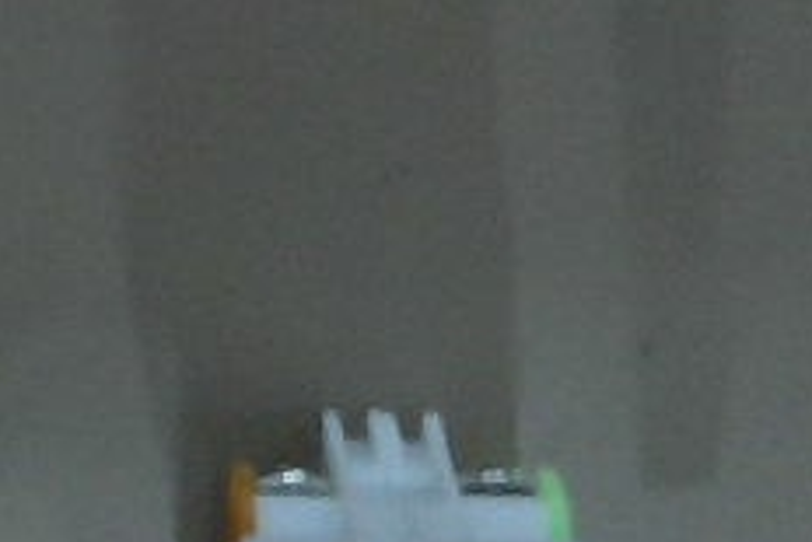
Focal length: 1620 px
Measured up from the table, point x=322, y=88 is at 0.0 centimeters.
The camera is 13.6 centimeters above the table.
